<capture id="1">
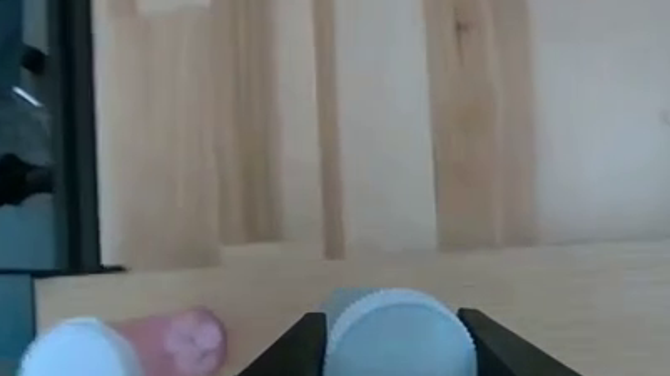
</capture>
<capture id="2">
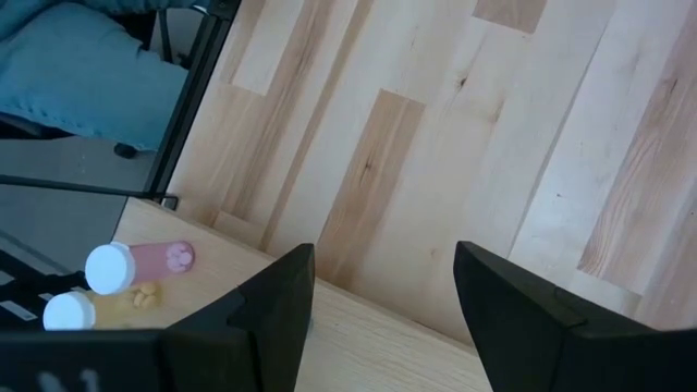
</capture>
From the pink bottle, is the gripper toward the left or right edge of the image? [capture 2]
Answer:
right
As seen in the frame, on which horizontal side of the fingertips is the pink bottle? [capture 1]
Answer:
left
